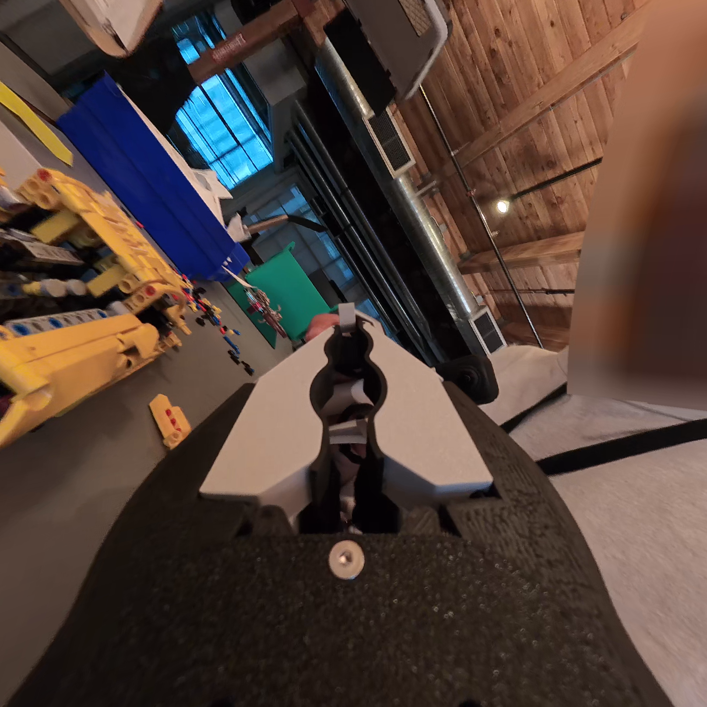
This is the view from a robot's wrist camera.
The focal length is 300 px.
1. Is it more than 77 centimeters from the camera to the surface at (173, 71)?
Yep
